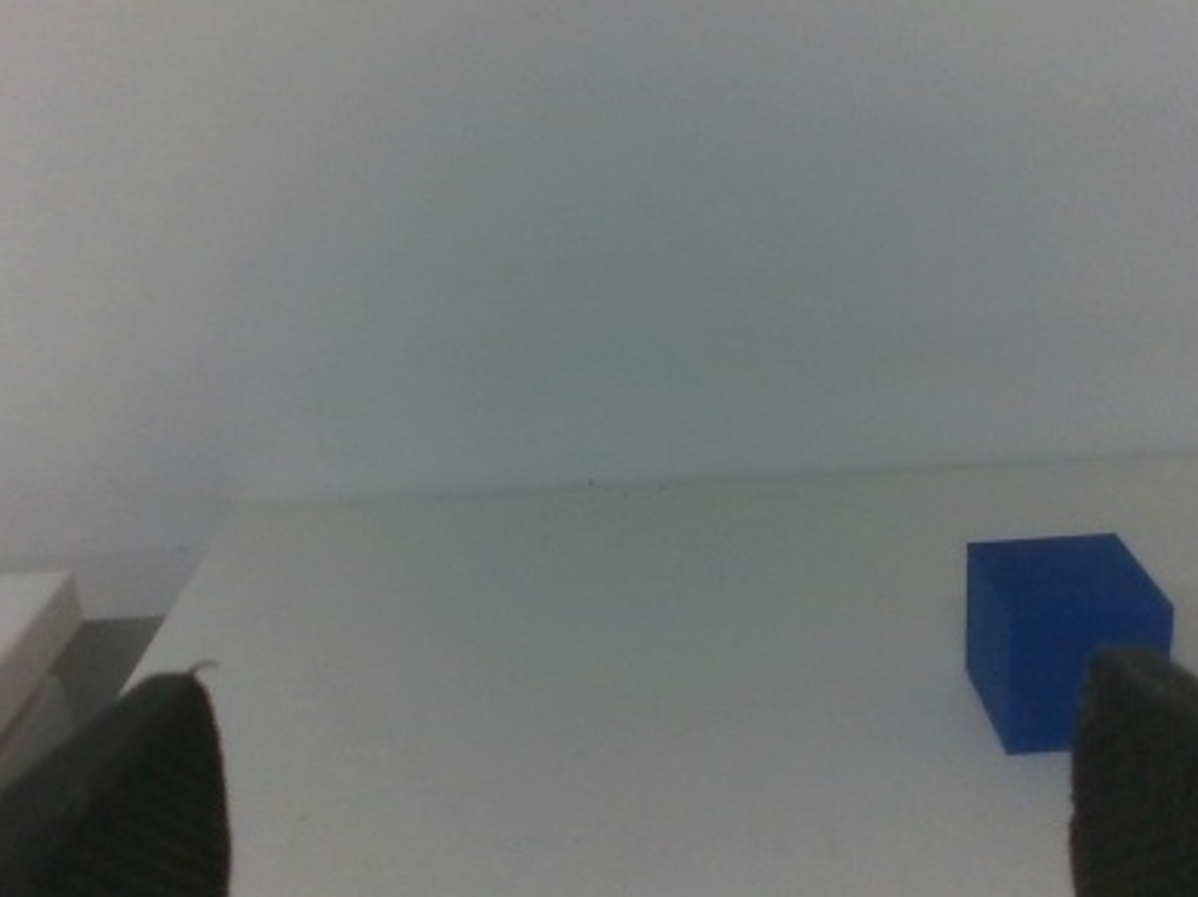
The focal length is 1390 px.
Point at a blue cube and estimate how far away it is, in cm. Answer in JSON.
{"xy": [1067, 599], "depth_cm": 44.2}
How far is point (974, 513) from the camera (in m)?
0.612
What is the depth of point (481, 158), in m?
0.613
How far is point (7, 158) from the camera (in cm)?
61.9
